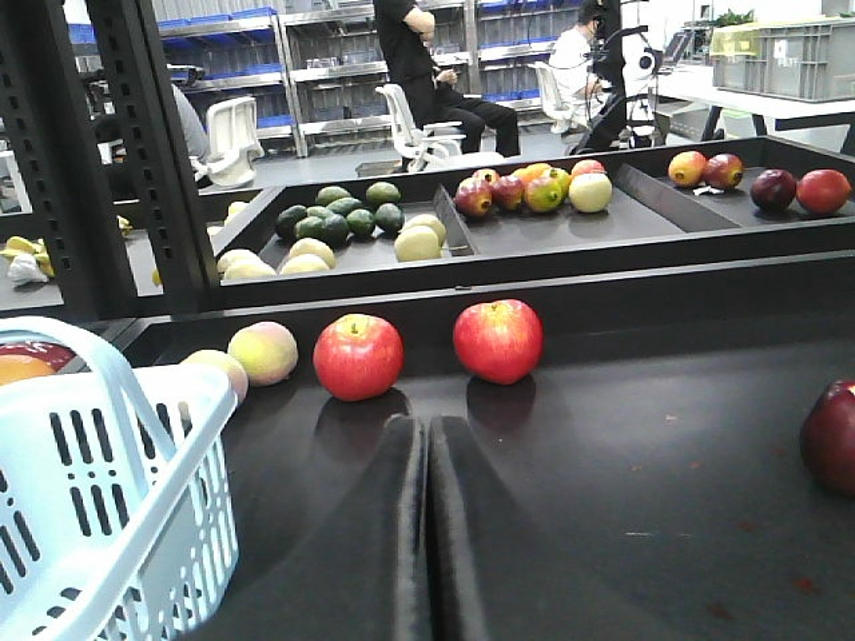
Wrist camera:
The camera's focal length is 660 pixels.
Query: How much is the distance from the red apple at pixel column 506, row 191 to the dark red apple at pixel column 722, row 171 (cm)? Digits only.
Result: 43.0
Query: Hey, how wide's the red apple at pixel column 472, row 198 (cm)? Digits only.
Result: 7.4
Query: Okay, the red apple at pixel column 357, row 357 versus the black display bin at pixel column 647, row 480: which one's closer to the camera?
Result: black display bin
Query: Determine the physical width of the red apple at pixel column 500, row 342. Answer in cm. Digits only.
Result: 9.6
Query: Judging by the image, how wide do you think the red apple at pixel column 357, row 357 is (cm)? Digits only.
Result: 9.5
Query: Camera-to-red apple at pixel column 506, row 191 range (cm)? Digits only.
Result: 137.5
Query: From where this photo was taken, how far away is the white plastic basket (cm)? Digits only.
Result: 51.7
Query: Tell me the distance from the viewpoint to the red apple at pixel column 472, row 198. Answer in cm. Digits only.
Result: 134.9
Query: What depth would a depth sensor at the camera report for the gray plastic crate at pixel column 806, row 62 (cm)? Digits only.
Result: 194.0
